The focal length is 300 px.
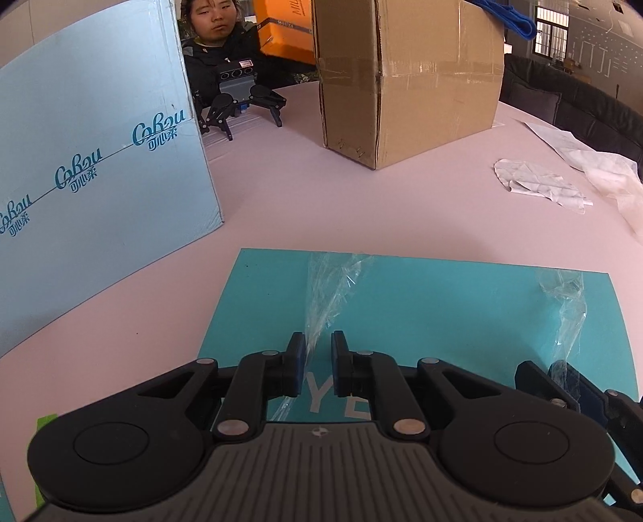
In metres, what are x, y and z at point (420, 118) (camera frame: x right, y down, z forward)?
(0.147, -0.221, 0.382)

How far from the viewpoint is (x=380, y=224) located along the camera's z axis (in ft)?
1.04

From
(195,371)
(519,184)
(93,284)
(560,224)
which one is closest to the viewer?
(195,371)

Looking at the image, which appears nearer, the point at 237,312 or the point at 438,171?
the point at 237,312

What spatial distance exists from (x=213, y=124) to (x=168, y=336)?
46.5 centimetres

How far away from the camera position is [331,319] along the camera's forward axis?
0.17m

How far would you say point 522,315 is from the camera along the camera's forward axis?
6.10 inches

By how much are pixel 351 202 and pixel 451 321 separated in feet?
0.72

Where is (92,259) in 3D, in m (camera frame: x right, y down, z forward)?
(-0.234, -0.010, 0.244)

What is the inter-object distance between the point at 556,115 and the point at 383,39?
1.80 m

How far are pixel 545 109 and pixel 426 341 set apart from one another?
1.97 m

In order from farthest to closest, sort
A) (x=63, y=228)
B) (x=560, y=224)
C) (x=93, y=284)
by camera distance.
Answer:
(x=560, y=224) → (x=93, y=284) → (x=63, y=228)

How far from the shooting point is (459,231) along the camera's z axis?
0.30 m

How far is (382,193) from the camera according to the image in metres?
0.36

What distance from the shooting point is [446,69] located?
0.35 m

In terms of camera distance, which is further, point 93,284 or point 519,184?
point 519,184

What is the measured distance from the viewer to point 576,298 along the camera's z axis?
15.2cm

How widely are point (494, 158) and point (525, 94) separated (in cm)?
157.3

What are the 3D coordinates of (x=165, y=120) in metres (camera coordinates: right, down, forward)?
(-0.137, -0.132, 0.217)

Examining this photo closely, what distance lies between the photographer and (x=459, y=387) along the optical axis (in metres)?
0.08

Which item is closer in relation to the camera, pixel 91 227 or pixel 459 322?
pixel 459 322

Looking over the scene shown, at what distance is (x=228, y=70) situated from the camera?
49.2 cm

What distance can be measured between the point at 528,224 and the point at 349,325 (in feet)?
0.95
